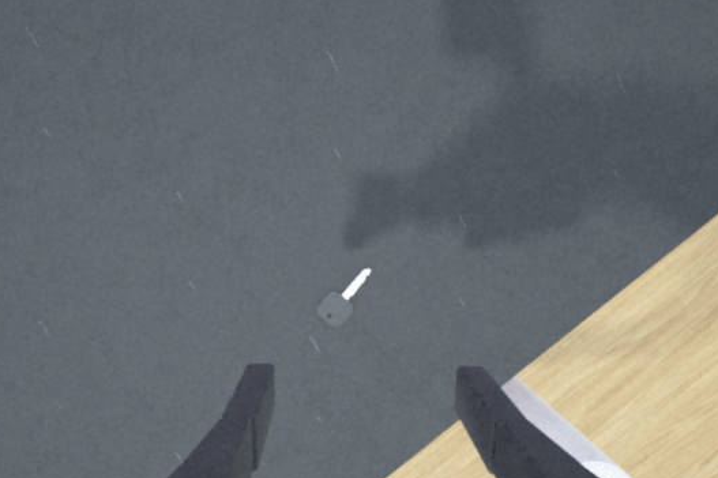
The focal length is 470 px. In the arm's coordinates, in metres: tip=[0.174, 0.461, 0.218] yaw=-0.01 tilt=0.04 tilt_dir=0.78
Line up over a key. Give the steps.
Key: pixel (339, 303)
Going straight down, the gripper lands at: (339, 281)
Offset right in the image ≈ 0.000 m
Offset up in the image ≈ -0.018 m
Image right, in the arm's axes = (cos(yaw), sin(yaw)) = (cos(-0.01), sin(-0.01)) = (1.000, -0.010)
Image up, in the arm's axes = (-sin(yaw), cos(yaw)) = (0.010, 1.000)
Move = offset right × image right + offset up × image up = 0.000 × (1.000, -0.010) + (-0.018) × (0.010, 1.000) = (0.000, -0.018) m
Target = tip + move = (0.174, 0.461) + (0.000, -0.018) = (0.174, 0.443) m
Distance to move = √(0.000² + (-0.018)²) = 0.018 m
Lined up before moving (within 0.02 m)? 0.018 < 0.02, so yes
